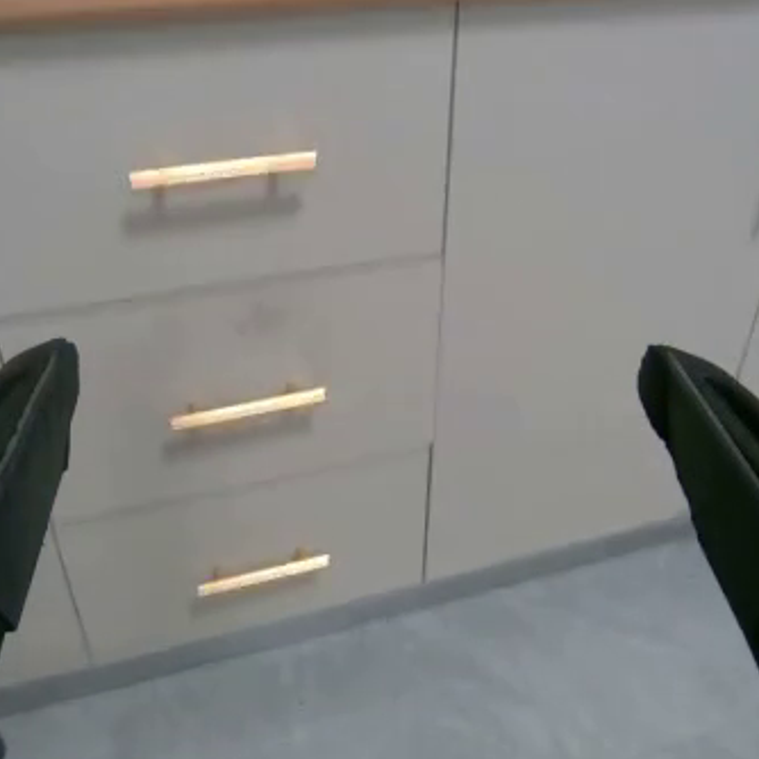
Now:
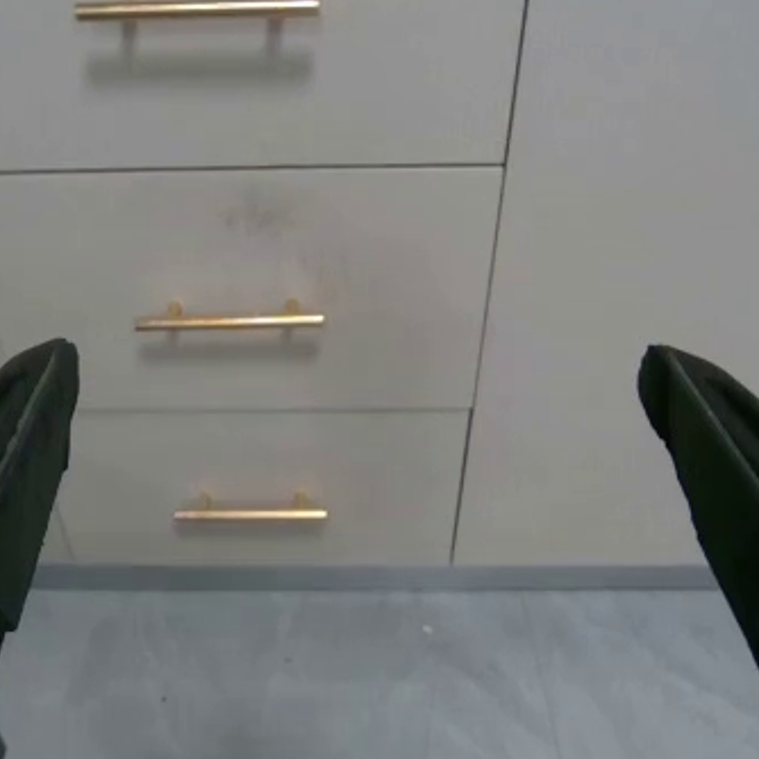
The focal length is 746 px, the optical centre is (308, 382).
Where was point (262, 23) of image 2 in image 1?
[264, 177]
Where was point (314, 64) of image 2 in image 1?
[302, 201]
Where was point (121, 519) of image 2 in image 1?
[137, 612]
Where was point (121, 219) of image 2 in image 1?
[150, 340]
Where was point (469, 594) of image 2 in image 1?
[439, 605]
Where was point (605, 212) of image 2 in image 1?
[511, 279]
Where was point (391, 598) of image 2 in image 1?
[380, 625]
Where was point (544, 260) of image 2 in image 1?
[473, 320]
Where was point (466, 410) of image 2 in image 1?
[427, 446]
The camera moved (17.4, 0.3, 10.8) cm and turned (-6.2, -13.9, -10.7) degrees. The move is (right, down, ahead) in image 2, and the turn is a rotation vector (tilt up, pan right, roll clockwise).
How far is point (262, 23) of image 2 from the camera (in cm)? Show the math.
Match in image 1: (264, 177)
Lens distortion: small
With the camera's turn undone = (264, 177) rotated by (6.2, 13.9, 10.7) degrees = (497, 94)
Shift in x = 497 - 262 = 235 px
Pixels from centre = 497 - 308 = 189 px
Depth = (focal length * move right - pixels from centre * move ahead) / shift = (746 * 17.4 - 189 * 10.8) / 235 = (12980.4 - 2041.2) / 235 = 10939.2 / 235 = 46.5 cm
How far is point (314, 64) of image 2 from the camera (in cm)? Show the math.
Match in image 1: (302, 201)
Lens distortion: small
With the camera's turn undone = (302, 201) rotated by (6.2, 13.9, 10.7) degrees = (533, 125)
Shift in x = 533 - 314 = 219 px
Pixels from centre = 533 - 308 = 225 px
Depth = (focal length * move right - pixels from centre * move ahead) / shift = (746 * 17.4 - 225 * 10.8) / 219 = (12980.4 - 2430) / 219 = 10550.4 / 219 = 48.2 cm
